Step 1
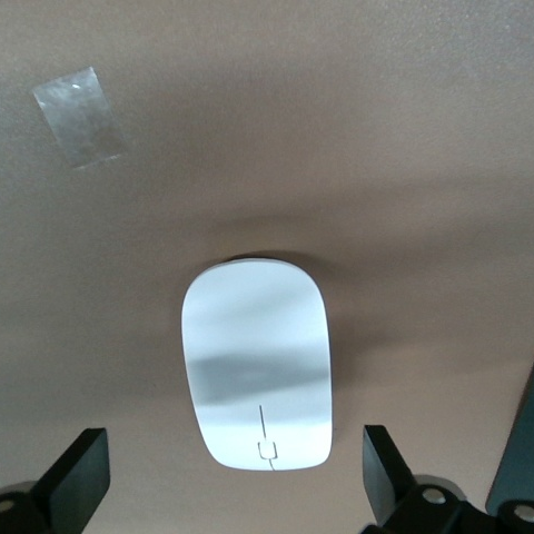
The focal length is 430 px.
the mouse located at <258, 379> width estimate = 59mm
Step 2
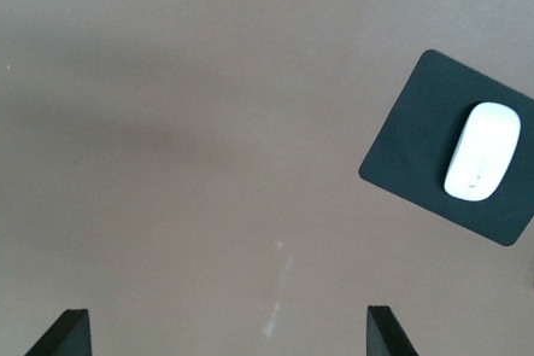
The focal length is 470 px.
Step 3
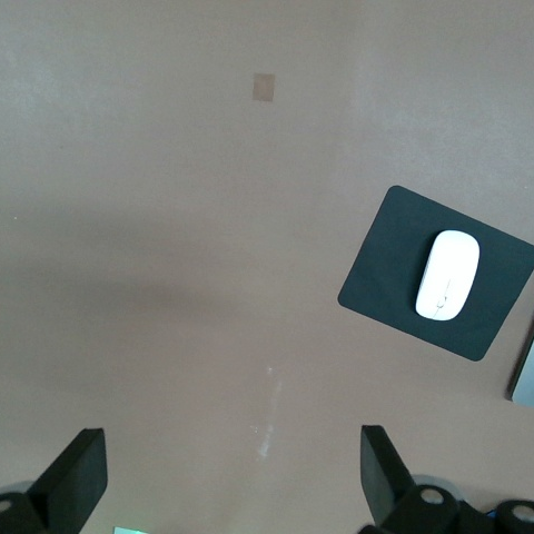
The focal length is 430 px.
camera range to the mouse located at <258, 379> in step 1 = 176mm
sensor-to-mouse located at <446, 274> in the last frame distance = 508mm
